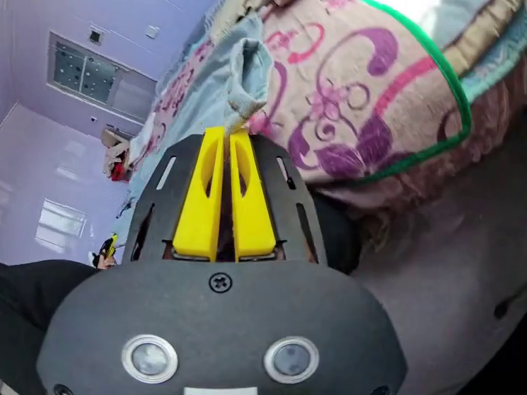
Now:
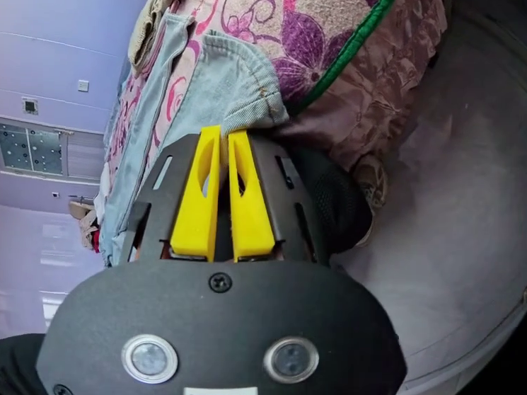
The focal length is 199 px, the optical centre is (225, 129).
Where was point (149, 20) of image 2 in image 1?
[242, 13]
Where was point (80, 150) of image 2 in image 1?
[130, 88]
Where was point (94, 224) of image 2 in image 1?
[120, 157]
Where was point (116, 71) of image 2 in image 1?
[187, 28]
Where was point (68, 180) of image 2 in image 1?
[110, 110]
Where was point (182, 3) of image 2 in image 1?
[279, 10]
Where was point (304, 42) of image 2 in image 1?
[373, 146]
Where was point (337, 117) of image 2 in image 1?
[368, 196]
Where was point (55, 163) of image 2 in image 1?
[103, 92]
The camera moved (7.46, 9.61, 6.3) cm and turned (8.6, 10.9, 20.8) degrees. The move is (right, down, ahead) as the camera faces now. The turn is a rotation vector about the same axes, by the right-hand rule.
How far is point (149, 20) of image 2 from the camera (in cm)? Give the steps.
Match in image 1: (242, 13)
Lens distortion: too large to triangulate
Depth ~ 62.2 cm
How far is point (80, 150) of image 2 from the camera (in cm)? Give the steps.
Match in image 1: (130, 88)
Lens distortion: too large to triangulate
Depth ~ 203.8 cm
